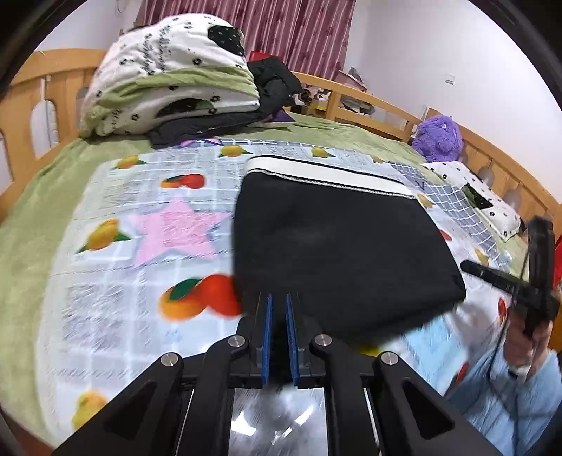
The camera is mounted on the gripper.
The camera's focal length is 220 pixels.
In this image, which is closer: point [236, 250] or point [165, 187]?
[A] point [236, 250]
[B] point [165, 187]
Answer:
A
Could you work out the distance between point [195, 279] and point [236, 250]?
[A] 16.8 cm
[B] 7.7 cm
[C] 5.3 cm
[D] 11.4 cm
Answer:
C
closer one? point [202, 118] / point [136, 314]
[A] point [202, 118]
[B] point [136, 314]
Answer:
B
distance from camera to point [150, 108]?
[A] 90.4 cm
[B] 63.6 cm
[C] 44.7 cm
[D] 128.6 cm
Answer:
C
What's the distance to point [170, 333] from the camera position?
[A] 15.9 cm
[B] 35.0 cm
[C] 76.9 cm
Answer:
A
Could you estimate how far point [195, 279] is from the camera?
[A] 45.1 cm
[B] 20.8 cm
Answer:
B
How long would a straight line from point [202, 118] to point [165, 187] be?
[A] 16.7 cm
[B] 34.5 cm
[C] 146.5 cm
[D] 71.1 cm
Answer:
B
